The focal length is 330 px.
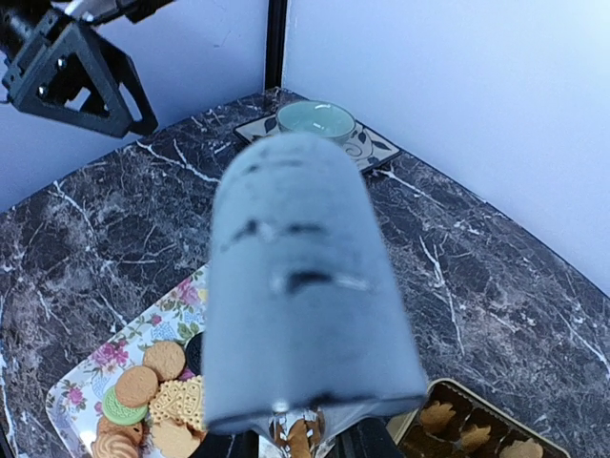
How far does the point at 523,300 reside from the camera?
0.359m

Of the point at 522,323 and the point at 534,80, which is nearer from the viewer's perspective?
the point at 522,323

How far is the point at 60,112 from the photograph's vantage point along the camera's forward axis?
6.26 inches

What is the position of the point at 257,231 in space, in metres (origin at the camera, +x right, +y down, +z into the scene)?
(-0.010, 0.000, 0.089)

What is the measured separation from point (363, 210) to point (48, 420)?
33.8 cm

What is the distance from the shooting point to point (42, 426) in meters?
0.206

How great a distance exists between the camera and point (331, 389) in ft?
0.211

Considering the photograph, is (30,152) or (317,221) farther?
(30,152)

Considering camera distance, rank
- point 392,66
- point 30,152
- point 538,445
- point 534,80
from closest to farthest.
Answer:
1. point 538,445
2. point 534,80
3. point 30,152
4. point 392,66

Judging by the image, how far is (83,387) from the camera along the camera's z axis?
0.241m

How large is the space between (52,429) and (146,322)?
0.496 ft

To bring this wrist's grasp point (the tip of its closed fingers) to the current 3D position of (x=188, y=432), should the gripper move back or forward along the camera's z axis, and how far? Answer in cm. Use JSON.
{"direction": "forward", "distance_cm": 11.9}

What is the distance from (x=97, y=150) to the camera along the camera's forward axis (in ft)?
1.661

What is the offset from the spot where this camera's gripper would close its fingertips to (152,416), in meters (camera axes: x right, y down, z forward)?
(-0.122, 0.107, 0.135)

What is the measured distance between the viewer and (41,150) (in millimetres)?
421

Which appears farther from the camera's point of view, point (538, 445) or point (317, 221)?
point (538, 445)

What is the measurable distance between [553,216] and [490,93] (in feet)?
0.750

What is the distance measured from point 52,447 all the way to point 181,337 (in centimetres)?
17.8

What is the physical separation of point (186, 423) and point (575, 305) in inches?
20.58

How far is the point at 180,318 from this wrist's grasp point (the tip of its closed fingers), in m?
0.246

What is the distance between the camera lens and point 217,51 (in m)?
0.586

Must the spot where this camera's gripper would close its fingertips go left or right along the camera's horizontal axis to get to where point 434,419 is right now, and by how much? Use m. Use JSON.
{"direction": "right", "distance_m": 0.117}

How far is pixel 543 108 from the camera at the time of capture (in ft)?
1.205

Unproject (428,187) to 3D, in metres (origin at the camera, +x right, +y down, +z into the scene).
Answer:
(0.213, -0.068, 0.496)

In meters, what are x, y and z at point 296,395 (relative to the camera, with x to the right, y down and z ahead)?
(0.000, 0.035, 0.063)

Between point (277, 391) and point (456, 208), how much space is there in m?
0.481

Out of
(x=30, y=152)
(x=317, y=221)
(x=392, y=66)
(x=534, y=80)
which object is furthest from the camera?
(x=392, y=66)
